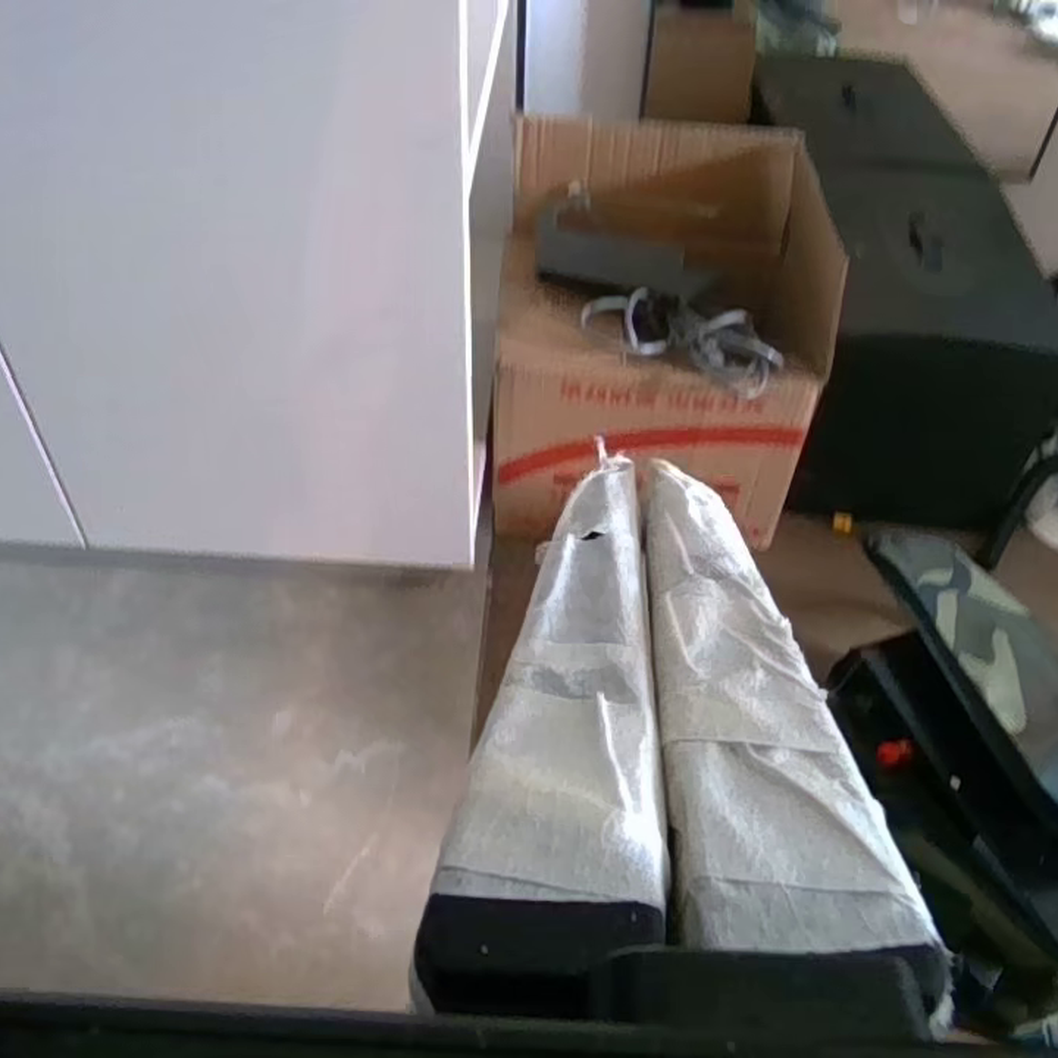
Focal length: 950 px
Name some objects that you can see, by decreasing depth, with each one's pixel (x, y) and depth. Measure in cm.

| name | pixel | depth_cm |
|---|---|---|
| cardboard box | [701, 63] | 120.9 |
| cardboard box | [748, 204] | 99.3 |
| gray cable | [725, 347] | 86.7 |

